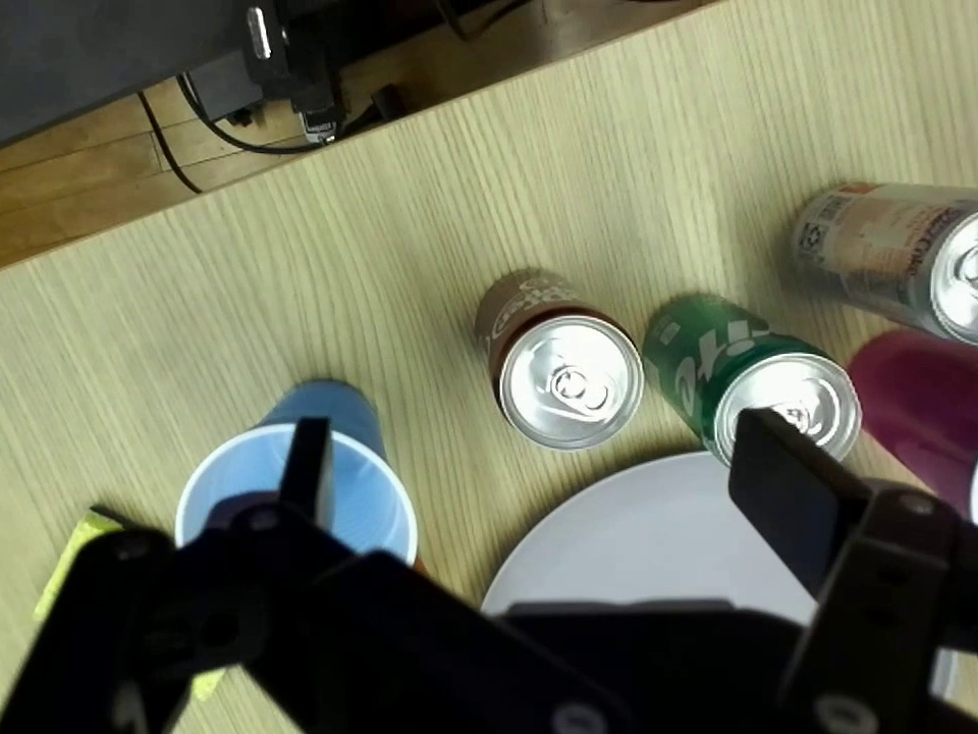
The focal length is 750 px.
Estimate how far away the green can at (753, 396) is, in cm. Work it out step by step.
True size ≈ 10.8 cm
Edge pixels: (644, 338), (851, 449)
Size in the image = √((851 - 644)² + (449 - 338)²) = 235 px
Depth = focal length · true size / size in the image = 750 · 10.8 / 235 = 34.5 cm
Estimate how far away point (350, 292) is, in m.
0.384
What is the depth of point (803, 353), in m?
0.279
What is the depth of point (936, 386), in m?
0.314
